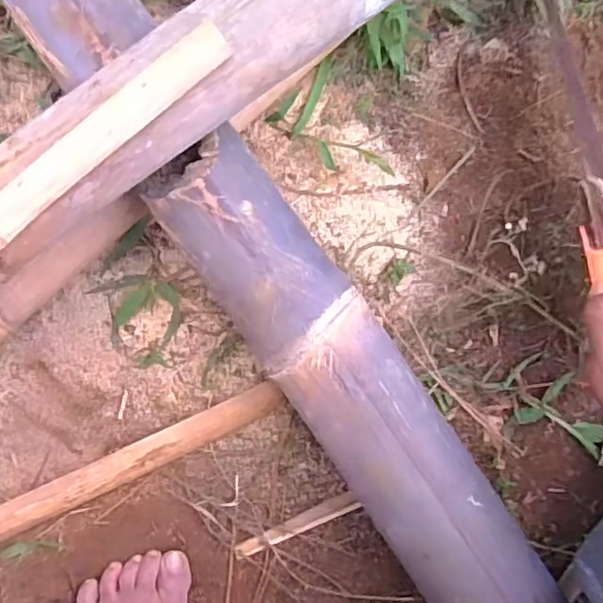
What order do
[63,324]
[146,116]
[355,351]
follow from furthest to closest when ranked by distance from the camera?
1. [63,324]
2. [355,351]
3. [146,116]

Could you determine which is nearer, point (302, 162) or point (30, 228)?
point (30, 228)

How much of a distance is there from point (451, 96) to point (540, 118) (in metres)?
0.093

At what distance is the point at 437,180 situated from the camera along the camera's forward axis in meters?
0.645

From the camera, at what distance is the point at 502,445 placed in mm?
611

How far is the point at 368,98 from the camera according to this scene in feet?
2.151

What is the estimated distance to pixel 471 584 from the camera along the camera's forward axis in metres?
0.488

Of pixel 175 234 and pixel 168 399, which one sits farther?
pixel 168 399

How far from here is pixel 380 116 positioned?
25.71 inches

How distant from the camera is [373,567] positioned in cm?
59.3

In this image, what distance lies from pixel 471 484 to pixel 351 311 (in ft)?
0.542

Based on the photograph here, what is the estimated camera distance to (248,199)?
47.9cm

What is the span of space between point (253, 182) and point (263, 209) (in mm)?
23

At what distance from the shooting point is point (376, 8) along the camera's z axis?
46.0 centimetres

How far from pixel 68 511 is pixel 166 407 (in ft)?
0.439

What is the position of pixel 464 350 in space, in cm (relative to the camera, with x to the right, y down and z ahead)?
(15.6, 4.8, 62.2)

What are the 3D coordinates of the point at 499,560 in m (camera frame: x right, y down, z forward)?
(0.147, 0.196, 0.483)

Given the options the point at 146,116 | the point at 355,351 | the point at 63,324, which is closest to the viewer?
the point at 146,116

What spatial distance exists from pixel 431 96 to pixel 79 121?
1.268 ft

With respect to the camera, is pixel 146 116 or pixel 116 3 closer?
pixel 146 116

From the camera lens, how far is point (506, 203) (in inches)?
25.06

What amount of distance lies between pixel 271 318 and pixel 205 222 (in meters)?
0.092

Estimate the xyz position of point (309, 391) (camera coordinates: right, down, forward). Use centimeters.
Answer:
(0.5, 7.1, 48.6)
